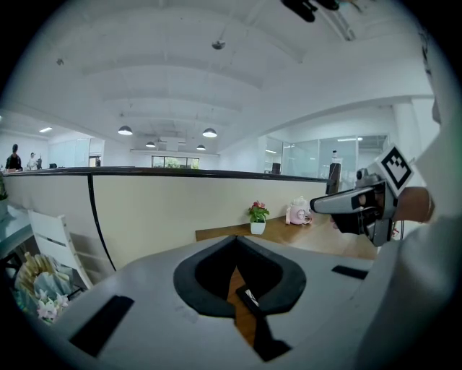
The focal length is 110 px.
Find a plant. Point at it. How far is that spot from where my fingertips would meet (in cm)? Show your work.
Where the fingertips would meet: pixel (240, 233), depth ~ 11.0 cm
Plant: pixel (257, 212), depth ~ 47.6 cm
Ahead = object depth - fingertip depth = 47.6 - 11.0 = 36.6 cm
Right of the fingertips ~ 10.0 cm
Down from the fingertips ~ 8.0 cm
Distance = sqrt(ahead**2 + right**2 + down**2) = sqrt(36.6**2 + 10.0**2 + 8.0**2) = 38.8 cm
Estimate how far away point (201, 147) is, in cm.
520.6
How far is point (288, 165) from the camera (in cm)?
409.8
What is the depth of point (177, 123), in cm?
418.8
